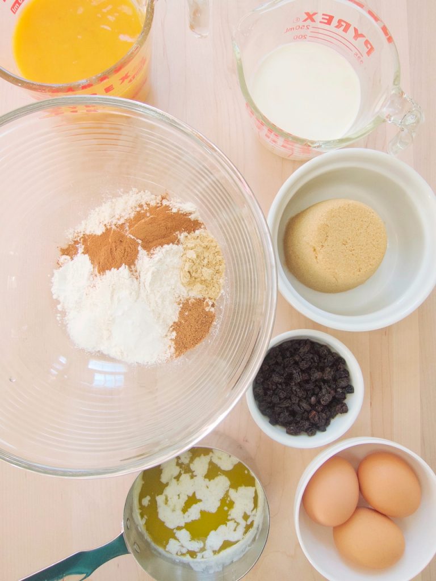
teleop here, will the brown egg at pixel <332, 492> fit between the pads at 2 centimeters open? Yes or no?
No.

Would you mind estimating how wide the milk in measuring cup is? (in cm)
7.0 centimeters.

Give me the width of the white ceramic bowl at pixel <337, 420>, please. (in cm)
8.4 centimeters.

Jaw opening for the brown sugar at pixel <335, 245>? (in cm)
7.6 centimeters.

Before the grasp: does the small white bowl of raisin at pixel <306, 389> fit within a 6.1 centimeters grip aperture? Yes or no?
No.

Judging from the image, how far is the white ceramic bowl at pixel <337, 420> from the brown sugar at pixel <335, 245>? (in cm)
12.9 centimeters.

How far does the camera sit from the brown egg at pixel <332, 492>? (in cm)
44.9 centimeters.

